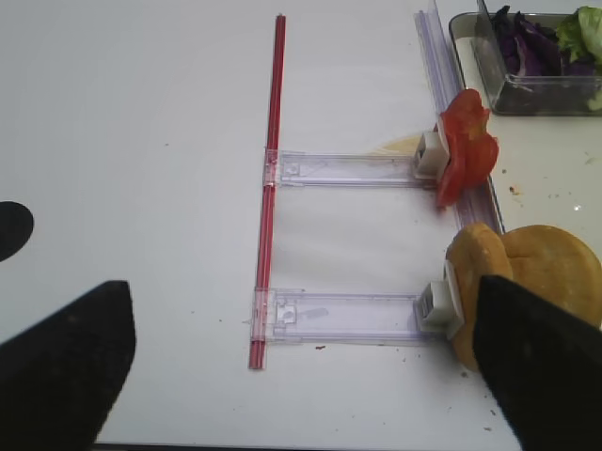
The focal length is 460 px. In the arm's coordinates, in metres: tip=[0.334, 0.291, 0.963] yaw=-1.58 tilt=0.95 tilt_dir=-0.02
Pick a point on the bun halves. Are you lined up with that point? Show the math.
Bun halves: pixel (536, 272)
Spot straight below the gripper: (298, 426)
Gap right in the image ≈ 0.148 m
Gap up in the image ≈ 0.077 m
Image right, in the arm's axes = (cos(yaw), sin(yaw)) = (cos(-1.58), sin(-1.58)) = (-0.009, -1.000)
Image up, in the arm's axes = (-sin(yaw), cos(yaw)) = (1.000, -0.009)
Move = gap right × image right + gap up × image up = 0.148 × (-0.009, -1.000) + 0.077 × (1.000, -0.009) = (0.076, -0.149) m
Target = tip + move = (0.334, 0.291) + (0.076, -0.149) = (0.410, 0.142) m
Length of the move = √(0.076² + (-0.149)²) = 0.167 m
Lined up (within 0.02 m)? 0.167 ≥ 0.02, so no
